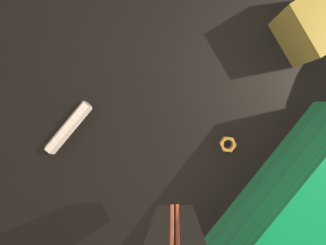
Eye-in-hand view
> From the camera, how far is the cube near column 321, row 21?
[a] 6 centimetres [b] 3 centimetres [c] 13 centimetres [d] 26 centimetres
c
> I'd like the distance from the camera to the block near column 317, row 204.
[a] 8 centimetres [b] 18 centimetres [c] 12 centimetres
c
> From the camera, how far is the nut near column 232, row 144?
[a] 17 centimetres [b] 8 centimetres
a
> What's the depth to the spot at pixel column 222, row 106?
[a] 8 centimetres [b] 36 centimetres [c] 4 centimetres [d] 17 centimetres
d
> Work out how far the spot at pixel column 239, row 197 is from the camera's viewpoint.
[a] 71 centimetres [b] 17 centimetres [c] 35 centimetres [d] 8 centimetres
b
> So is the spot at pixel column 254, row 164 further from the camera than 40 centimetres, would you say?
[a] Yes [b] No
b
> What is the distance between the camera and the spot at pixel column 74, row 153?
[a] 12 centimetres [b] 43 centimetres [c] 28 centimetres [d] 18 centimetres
d
